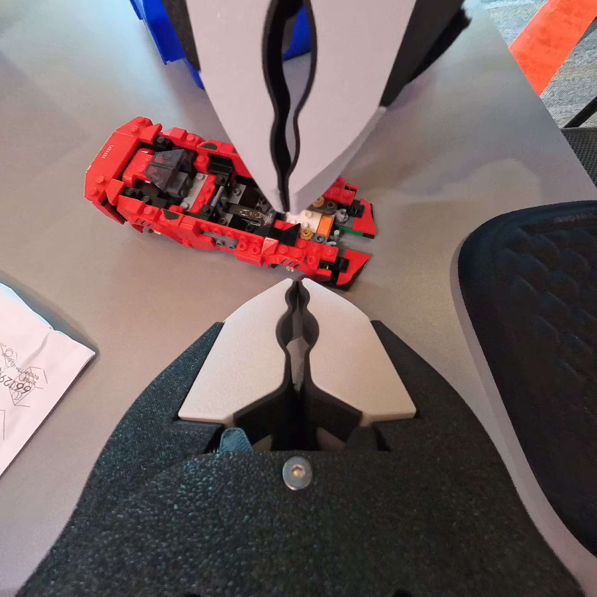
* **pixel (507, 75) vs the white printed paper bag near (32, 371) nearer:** The white printed paper bag near (32, 371)
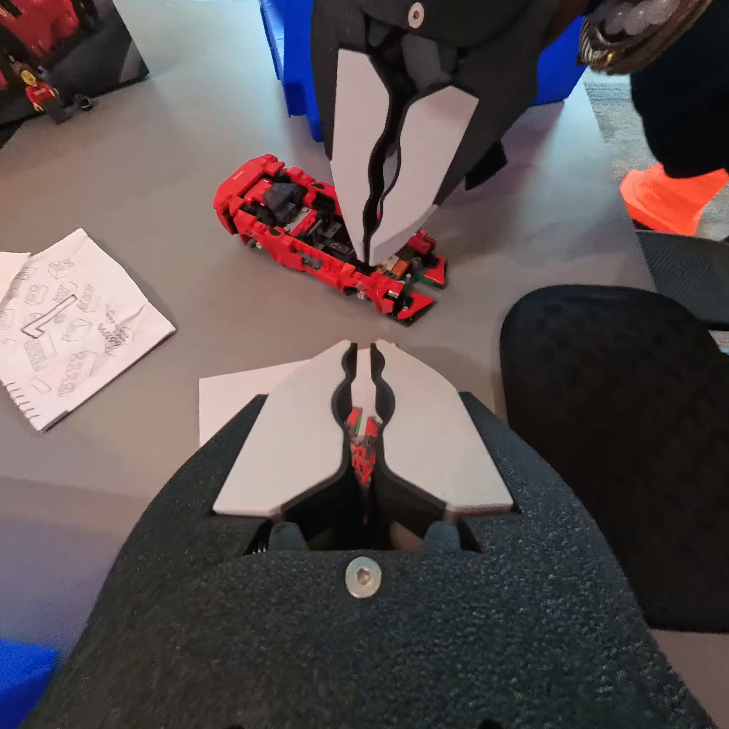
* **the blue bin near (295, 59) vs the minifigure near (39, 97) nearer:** The blue bin
